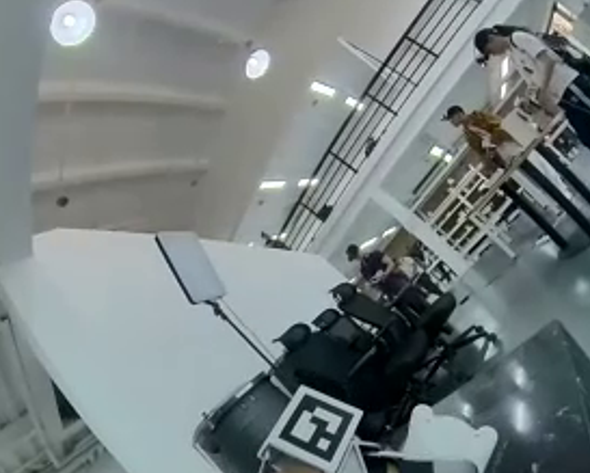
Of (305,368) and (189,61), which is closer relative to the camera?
(305,368)

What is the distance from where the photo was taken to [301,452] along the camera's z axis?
0.745ft

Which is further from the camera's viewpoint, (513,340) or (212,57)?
(212,57)

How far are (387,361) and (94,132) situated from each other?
568.3cm

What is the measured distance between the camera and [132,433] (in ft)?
4.41

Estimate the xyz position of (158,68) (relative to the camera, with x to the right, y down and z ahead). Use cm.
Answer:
(-219.1, -285.3, 530.2)

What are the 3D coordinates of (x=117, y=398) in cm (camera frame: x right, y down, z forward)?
(-95.4, 78.5, 145.3)

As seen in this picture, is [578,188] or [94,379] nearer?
[94,379]

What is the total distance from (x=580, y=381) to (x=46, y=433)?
4427 mm

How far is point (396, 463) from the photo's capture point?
0.748ft

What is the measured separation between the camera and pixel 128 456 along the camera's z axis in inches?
48.81

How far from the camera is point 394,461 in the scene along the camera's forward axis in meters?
0.23

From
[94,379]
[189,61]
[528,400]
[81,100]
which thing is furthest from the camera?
[189,61]

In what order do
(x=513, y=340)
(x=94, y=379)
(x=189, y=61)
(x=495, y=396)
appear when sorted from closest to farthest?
1. (x=495, y=396)
2. (x=94, y=379)
3. (x=513, y=340)
4. (x=189, y=61)

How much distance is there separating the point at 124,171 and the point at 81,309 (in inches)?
189.39

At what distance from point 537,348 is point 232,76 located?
6.90m

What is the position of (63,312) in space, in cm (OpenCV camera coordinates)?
(-134.9, 35.3, 167.1)

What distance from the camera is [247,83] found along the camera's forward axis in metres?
6.26

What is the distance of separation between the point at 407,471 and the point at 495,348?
222.9 centimetres

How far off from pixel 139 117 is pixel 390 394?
590.5 cm

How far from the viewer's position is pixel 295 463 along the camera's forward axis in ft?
0.76

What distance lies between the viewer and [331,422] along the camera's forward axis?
0.820ft

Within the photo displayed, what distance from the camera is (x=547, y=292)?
1.94 meters
